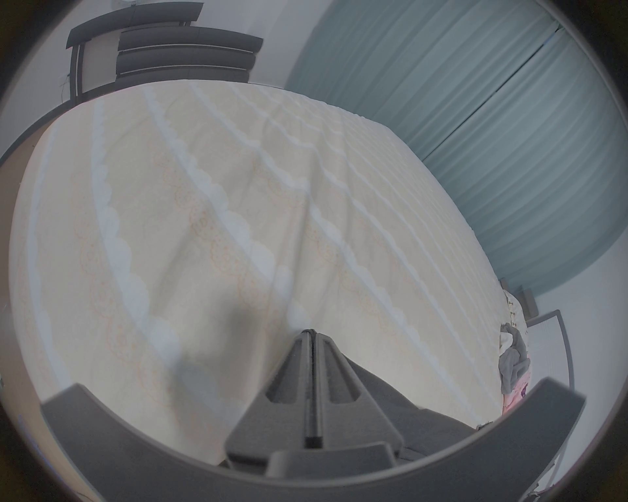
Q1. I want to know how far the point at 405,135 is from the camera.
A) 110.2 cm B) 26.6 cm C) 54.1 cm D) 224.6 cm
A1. A

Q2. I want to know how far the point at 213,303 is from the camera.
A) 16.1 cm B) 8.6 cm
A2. B

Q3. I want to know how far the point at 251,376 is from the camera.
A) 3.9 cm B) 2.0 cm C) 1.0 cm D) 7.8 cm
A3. D

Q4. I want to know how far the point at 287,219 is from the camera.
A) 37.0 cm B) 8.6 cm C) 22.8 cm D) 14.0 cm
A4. D

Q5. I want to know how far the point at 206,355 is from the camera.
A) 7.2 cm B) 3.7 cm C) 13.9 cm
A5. A

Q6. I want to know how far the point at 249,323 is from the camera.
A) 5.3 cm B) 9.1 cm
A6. B

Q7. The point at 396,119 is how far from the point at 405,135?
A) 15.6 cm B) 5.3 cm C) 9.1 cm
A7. A

